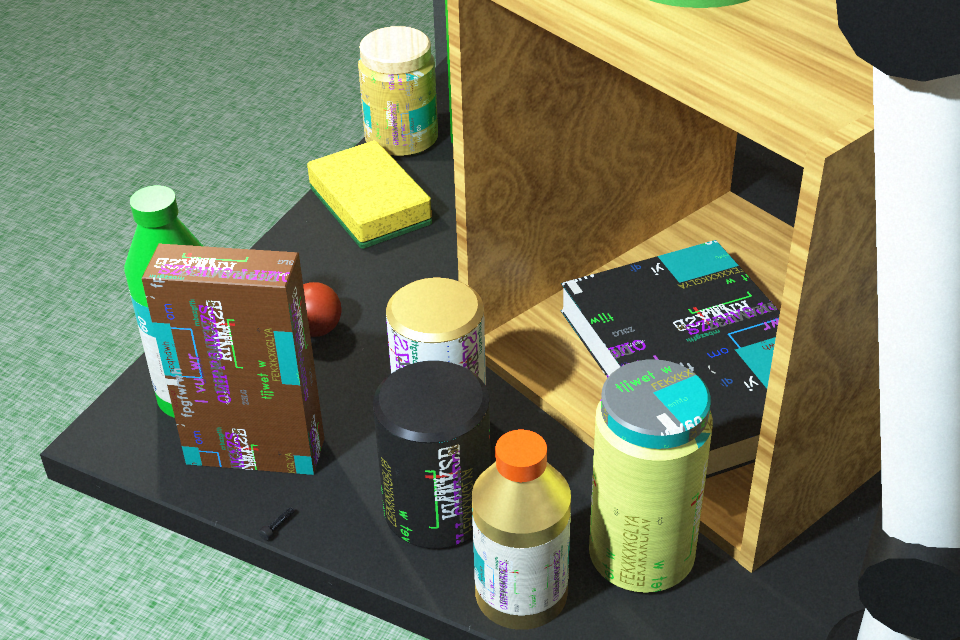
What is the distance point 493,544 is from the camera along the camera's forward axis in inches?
31.69

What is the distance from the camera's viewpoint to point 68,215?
2575mm

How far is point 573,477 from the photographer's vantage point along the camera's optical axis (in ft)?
3.11

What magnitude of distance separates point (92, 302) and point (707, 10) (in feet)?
5.90

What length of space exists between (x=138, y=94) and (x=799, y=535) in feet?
7.55

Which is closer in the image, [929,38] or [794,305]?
[929,38]

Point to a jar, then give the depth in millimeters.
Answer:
(649, 474), 792 millimeters

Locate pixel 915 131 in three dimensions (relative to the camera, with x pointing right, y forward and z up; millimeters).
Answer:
(177, 547, 77)

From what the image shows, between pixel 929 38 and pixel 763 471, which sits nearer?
pixel 929 38

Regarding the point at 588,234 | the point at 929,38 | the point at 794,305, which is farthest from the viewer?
the point at 588,234

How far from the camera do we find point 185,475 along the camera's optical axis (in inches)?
37.69

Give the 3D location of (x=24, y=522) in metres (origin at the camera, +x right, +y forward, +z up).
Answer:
(-0.676, 1.998, -0.300)

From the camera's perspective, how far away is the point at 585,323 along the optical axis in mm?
1025

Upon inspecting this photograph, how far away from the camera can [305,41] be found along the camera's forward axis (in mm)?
3060

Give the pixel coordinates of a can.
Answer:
(431, 450)

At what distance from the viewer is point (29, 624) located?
1859 millimetres

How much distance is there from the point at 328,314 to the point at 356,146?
232mm

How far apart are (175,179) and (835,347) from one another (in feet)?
6.75

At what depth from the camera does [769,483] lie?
0.83 meters
